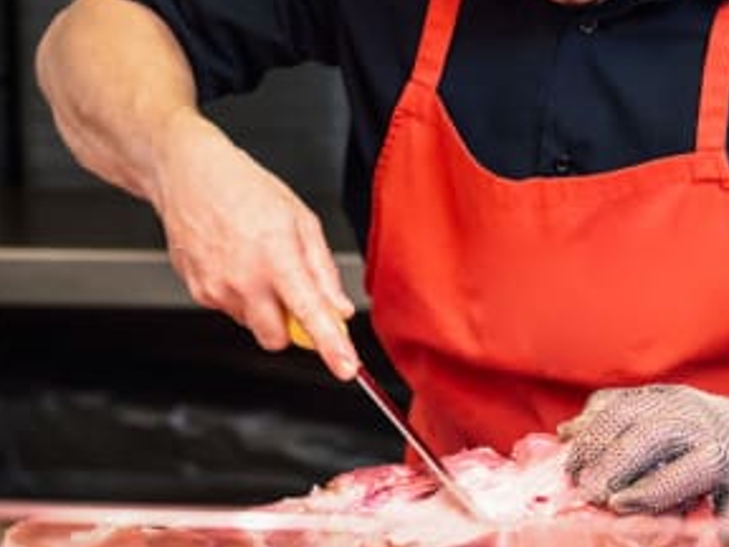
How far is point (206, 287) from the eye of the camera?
1.99m

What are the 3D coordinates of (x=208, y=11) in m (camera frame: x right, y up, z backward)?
(-0.16, 0.27, -2.38)

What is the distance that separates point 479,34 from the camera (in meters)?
2.21

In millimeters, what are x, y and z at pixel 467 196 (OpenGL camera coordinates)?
(97, 73, -2197)

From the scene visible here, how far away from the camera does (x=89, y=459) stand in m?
3.90

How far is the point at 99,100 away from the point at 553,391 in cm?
53

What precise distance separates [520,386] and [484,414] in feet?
0.17

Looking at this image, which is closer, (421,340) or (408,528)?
(408,528)

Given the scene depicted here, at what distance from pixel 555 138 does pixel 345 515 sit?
1.89ft

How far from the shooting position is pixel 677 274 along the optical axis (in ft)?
6.92

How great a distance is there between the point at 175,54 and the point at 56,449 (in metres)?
1.66

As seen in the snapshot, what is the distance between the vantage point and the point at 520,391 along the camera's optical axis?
7.20 feet

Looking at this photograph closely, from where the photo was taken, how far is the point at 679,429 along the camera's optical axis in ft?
5.77

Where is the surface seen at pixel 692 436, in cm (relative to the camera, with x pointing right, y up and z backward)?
(25, -12, -176)

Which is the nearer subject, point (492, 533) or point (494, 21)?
point (492, 533)

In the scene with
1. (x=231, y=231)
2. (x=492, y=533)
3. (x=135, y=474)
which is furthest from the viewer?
(x=135, y=474)

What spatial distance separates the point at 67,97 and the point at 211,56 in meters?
0.16

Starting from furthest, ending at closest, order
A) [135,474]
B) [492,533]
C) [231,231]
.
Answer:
[135,474], [231,231], [492,533]

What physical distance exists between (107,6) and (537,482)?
0.83m

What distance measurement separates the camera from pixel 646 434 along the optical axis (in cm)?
176

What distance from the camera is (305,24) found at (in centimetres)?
241

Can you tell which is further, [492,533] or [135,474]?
[135,474]

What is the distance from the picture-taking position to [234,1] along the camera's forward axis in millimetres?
2386
